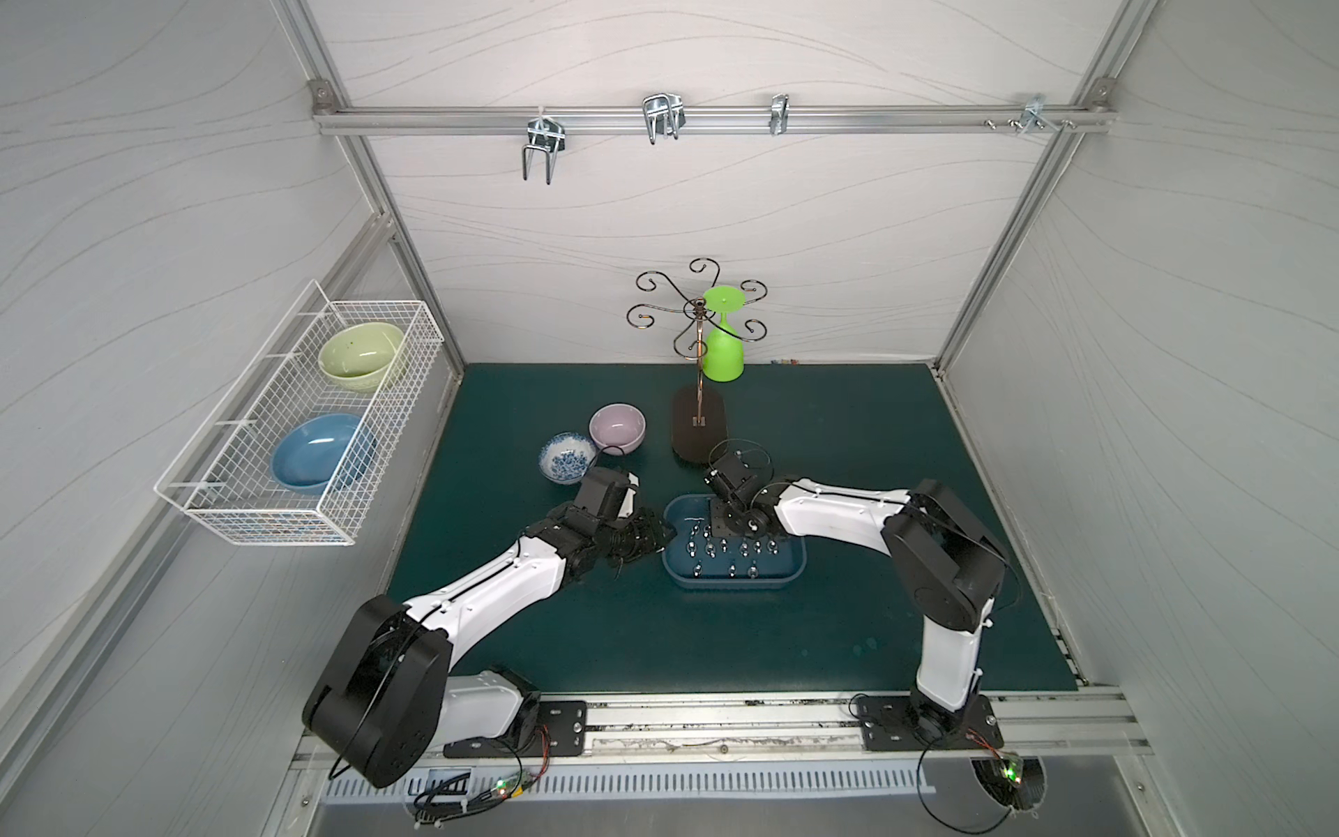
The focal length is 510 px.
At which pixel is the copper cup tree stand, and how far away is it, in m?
(701, 411), 1.078 m
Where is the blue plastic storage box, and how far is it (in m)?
(697, 556), 0.912 m
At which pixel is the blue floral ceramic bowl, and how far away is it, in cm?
(568, 457), 105.1 cm
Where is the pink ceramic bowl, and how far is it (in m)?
(616, 428), 1.070 m
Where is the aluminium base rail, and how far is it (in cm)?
(988, 727), 75.1 cm
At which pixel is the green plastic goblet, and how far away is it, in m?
(723, 349), 0.947 m
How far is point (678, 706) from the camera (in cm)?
78.2
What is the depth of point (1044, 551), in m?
0.95
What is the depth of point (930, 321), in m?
1.18
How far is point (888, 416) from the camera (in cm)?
114.5
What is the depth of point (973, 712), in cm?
76.3
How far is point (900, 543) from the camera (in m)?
0.50
